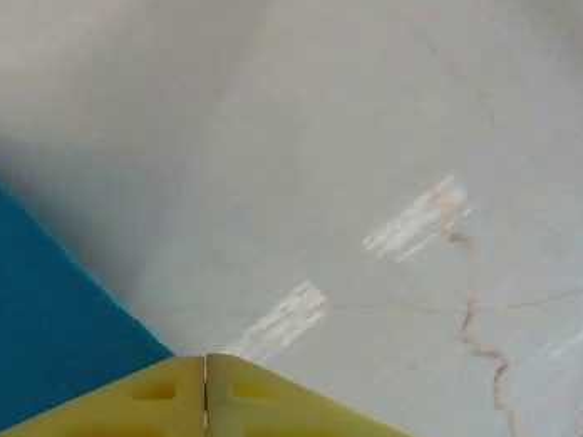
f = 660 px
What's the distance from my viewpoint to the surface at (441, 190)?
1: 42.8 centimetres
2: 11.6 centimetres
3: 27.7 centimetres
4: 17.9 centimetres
4: 17.9 centimetres
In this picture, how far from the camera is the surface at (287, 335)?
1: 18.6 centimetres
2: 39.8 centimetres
1: 18.6 centimetres
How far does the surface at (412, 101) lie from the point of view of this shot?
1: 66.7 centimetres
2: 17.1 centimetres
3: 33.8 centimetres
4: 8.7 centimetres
2: 17.1 centimetres
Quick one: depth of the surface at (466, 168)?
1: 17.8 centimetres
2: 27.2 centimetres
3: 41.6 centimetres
1: 17.8 centimetres
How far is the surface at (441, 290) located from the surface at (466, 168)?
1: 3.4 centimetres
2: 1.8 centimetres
1: 3.4 centimetres
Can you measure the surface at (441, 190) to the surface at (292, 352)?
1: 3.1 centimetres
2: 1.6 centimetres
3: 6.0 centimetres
3: 6.0 centimetres
